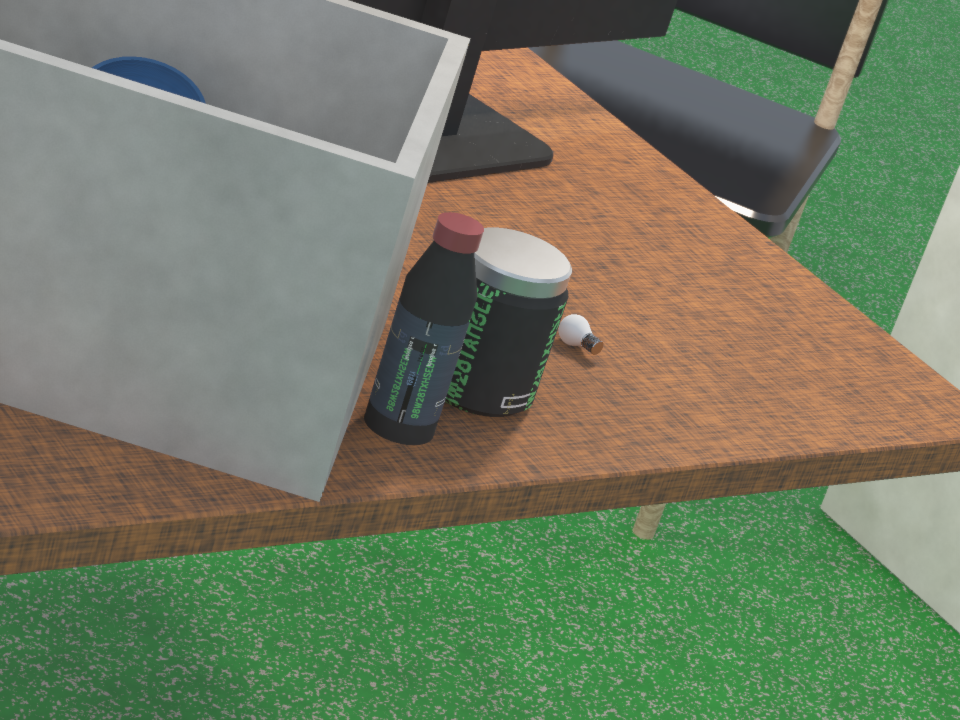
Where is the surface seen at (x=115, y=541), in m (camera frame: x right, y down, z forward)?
(-0.209, 0.104, 1.358)

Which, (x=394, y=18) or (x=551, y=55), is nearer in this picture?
(x=394, y=18)

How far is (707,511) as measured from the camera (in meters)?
3.080

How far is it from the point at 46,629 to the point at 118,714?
5.77 inches

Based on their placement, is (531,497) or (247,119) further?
(531,497)

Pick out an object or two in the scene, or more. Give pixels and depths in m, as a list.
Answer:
- bulb (579, 334): 1.706 m

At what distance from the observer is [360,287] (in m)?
1.369

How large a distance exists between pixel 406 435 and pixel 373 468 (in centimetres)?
4.4

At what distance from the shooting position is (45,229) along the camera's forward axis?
1.377 m

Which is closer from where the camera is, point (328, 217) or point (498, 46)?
point (328, 217)

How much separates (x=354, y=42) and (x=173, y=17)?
0.400 feet

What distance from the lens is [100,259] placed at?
4.531ft

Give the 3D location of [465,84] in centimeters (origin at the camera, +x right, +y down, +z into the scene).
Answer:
(-1.2, -22.9, 196.6)

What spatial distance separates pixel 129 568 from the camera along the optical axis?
2.597 metres

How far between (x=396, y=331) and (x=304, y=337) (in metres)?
0.123

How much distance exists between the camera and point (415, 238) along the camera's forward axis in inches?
71.24

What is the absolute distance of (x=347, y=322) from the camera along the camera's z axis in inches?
54.32

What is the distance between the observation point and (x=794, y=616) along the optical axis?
9.540 feet
